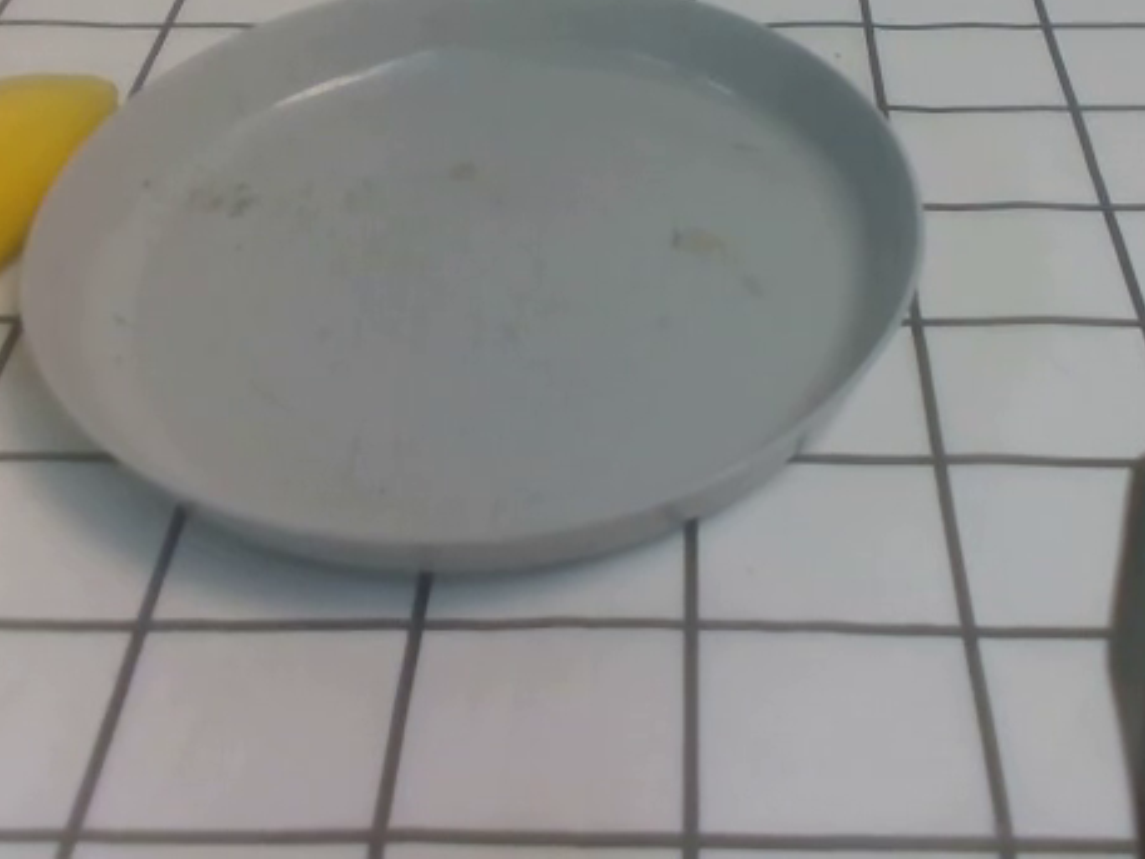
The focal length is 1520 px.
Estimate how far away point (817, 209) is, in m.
0.367
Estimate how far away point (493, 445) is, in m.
0.313
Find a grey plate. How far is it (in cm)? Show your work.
Location: (468, 285)
Edge pixels: (21, 275), (915, 275)
Apparent span = 915 - 21 = 894 px
Actual span ≈ 19.2 cm
Depth = focal length · actual span / apparent span = 1520 · 19.2 / 894 = 32.6 cm
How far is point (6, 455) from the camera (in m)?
0.314
